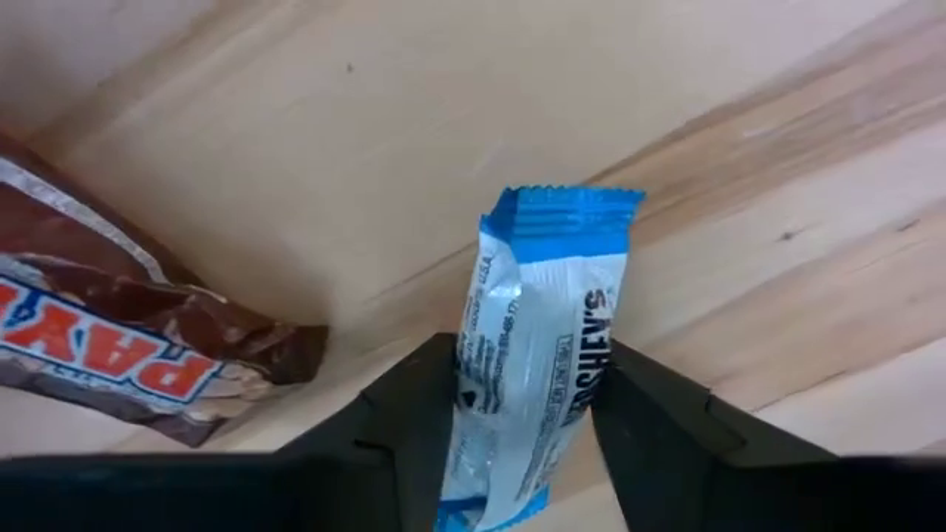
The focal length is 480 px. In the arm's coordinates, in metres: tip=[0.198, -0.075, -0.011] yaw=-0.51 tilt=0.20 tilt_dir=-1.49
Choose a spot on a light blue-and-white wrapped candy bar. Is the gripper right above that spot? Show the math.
Light blue-and-white wrapped candy bar: pixel (535, 348)
Spot straight below the gripper: (521, 354)
Gap right in the picture ≈ -0.003 m
Gap up in the picture ≈ 0.019 m
Picture right, in the arm's axes = (cos(yaw), sin(yaw)) = (cos(-0.51), sin(-0.51)) = (0.873, -0.488)
Picture up, in the arm's axes = (-sin(yaw), cos(yaw)) = (0.488, 0.873)
Move = gap right · picture right + gap up · picture up = -0.003 · (0.873, -0.488) + 0.019 · (0.488, 0.873) = (0.007, 0.018) m
New position = tip + move = (0.198, -0.075) + (0.007, 0.018) = (0.205, -0.057) m
Distance to move = √(0.007² + 0.018²) = 0.019 m
Lined up (within 0.02 m)? 0.019 < 0.02, so yes
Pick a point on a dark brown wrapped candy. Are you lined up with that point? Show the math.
Dark brown wrapped candy: pixel (127, 348)
Spot straight below the gripper: (521, 354)
Gap right in the picture ≈ -0.069 m
Gap up in the picture ≈ 0.022 m
Picture right, in the arm's axes = (cos(yaw), sin(yaw)) = (cos(-0.51), sin(-0.51)) = (0.873, -0.488)
Picture up, in the arm's axes = (-sin(yaw), cos(yaw)) = (0.488, 0.873)
Move = gap right · picture right + gap up · picture up = -0.069 · (0.873, -0.488) + 0.022 · (0.488, 0.873) = (-0.050, 0.053) m
New position = tip + move = (0.198, -0.075) + (-0.050, 0.053) = (0.148, -0.022) m
Distance to move = √((-0.050)² + 0.053²) = 0.073 m
Lined up (within 0.02 m)? 0.073 ≥ 0.02, so no
